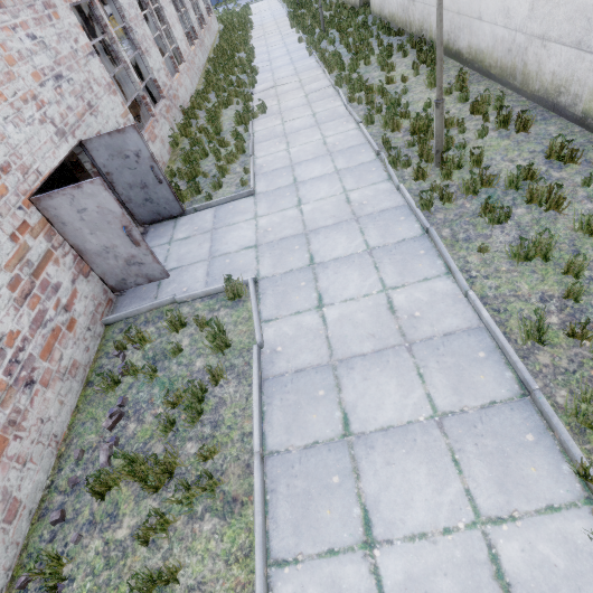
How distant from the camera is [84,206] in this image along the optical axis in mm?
5678

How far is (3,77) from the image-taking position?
218 inches

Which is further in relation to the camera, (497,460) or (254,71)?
(254,71)

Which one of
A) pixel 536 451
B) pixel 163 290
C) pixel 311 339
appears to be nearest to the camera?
pixel 536 451

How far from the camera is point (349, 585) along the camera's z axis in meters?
3.29

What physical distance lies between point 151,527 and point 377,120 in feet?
32.2

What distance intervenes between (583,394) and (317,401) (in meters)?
2.75

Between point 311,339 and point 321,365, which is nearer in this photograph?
point 321,365

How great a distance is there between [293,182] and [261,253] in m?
2.47

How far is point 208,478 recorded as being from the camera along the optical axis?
409cm

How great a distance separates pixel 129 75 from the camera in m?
10.4

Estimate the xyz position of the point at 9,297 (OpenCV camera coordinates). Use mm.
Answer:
(-3800, -11, 4824)

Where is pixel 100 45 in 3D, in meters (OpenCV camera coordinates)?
(-17.55, -22.57, 31.01)

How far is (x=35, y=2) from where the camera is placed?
6703 mm

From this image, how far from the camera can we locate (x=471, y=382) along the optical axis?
415 cm

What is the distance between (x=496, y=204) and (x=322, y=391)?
4.40 meters

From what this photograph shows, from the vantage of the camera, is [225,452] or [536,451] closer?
[536,451]

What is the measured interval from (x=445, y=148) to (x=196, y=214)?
19.2 feet

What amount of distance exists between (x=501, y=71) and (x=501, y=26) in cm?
98

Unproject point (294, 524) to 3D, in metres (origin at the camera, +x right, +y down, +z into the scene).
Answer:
(-0.01, 2.25, 3.71)

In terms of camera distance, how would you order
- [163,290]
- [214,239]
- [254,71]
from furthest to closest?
[254,71] → [214,239] → [163,290]

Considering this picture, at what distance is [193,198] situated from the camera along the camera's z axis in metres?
9.13

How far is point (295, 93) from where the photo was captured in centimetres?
1276
